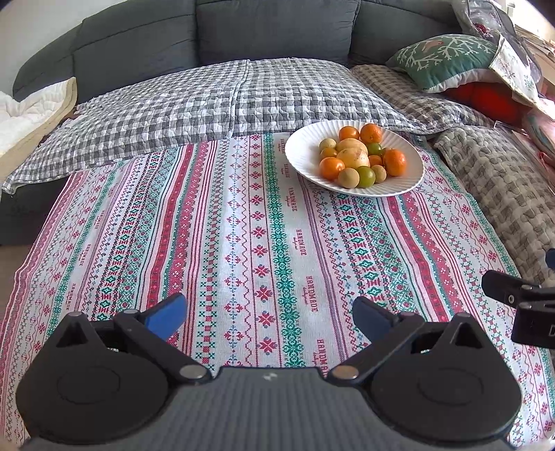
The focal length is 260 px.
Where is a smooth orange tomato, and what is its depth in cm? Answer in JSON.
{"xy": [347, 132], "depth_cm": 38.4}
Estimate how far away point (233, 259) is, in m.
0.29
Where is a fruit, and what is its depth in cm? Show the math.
Location: (330, 166)
Endpoints: (322, 177), (338, 158)
Apparent span = √((338 - 322)² + (177 - 158)²) = 25 px
True span ≈ 3.3 cm
Depth = focal length · true span / apparent span = 260 · 3.3 / 25 = 34.3 cm
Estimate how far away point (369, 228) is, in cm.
31.3
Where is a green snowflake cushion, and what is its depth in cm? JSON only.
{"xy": [440, 63], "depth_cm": 40.6}
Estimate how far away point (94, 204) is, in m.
0.39
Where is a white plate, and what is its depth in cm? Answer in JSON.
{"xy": [301, 146], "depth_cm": 39.0}
